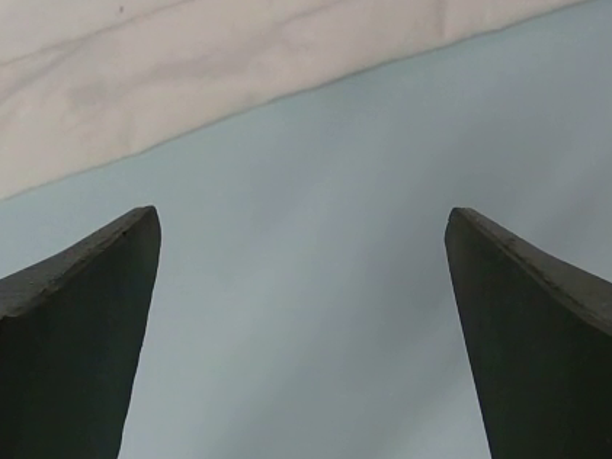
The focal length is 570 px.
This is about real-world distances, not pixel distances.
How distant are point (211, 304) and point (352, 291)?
90 mm

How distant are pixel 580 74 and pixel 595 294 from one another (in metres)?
0.278

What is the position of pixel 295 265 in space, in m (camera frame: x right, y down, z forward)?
(-0.006, 0.021, 0.353)

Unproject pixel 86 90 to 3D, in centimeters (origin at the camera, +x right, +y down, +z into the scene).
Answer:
(-15.5, -9.8, 39.3)

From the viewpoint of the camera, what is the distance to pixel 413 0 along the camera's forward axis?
35.0cm

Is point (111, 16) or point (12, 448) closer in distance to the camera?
point (12, 448)

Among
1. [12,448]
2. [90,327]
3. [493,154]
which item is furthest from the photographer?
[493,154]

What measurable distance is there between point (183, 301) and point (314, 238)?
0.308 ft

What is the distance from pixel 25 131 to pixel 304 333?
0.247 m

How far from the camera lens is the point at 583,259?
1.035ft

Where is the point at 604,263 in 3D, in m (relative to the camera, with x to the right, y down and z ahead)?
(0.164, 0.019, 0.313)

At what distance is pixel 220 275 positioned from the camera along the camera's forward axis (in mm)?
363

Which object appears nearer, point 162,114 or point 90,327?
point 90,327

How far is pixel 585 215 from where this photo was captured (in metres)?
0.317

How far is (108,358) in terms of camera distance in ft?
0.376

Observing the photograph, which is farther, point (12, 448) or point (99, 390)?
point (99, 390)

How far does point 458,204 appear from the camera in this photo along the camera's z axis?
333mm

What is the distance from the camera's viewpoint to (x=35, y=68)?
0.405 meters

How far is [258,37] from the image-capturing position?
14.52 inches

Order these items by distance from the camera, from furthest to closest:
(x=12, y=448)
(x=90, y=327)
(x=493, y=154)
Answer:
(x=493, y=154) → (x=90, y=327) → (x=12, y=448)

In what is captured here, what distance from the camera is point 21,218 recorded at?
398mm

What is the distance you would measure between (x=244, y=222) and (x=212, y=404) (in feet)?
0.373

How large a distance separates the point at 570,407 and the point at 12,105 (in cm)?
42.4
